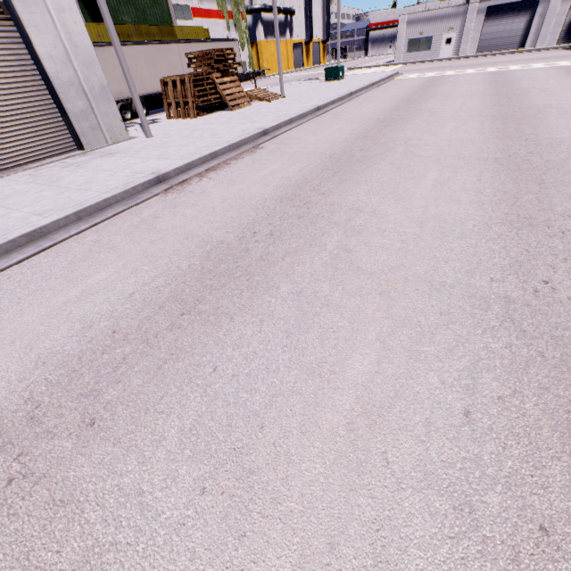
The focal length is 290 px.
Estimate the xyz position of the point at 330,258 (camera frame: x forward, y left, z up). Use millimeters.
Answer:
(3854, -608, 367)

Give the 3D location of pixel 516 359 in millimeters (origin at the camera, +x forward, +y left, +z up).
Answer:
(2393, -1933, -617)

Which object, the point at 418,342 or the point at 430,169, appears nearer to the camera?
the point at 418,342

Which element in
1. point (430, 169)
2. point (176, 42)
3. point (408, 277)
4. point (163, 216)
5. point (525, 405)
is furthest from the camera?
point (176, 42)

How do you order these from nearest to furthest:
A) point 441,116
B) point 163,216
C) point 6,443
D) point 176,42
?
1. point 6,443
2. point 163,216
3. point 441,116
4. point 176,42

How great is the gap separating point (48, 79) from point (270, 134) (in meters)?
7.63

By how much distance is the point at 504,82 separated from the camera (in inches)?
607

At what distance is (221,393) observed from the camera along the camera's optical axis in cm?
242

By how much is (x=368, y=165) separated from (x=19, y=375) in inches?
280

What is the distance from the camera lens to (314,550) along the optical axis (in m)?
1.59

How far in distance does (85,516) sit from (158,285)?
2474 mm

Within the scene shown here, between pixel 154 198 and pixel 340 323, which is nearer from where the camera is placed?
pixel 340 323

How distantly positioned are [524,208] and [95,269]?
6572 mm

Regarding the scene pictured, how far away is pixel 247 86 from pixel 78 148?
3082 cm

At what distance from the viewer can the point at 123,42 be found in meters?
17.4

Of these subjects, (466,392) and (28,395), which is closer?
(466,392)

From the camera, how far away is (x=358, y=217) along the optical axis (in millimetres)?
4719

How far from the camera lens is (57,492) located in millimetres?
1950

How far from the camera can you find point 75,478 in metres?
2.01

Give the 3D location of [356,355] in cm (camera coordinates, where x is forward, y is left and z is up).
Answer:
(258, -64, -63)

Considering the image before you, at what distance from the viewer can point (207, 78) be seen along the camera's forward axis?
15398 millimetres

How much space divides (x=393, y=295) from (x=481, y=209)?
2684 millimetres

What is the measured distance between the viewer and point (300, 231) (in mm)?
4531
